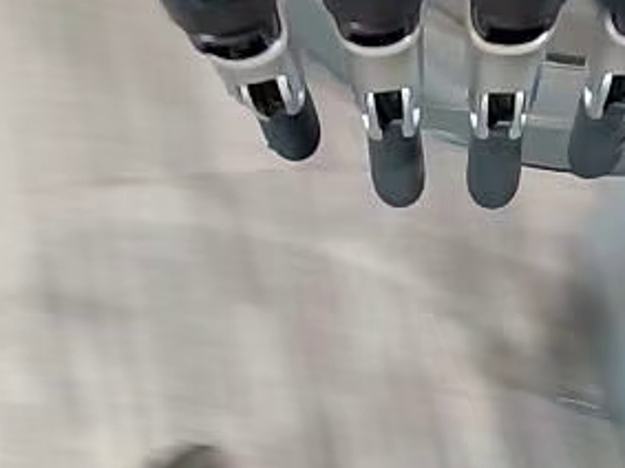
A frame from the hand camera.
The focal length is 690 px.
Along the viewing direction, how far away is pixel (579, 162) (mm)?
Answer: about 149 millimeters
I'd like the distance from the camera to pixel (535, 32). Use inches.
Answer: about 4.3 inches
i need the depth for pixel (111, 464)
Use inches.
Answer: about 19.9 inches
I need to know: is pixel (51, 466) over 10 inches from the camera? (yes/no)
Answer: yes
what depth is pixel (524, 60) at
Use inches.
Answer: about 4.6 inches
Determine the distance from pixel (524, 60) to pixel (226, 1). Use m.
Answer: about 0.055 meters
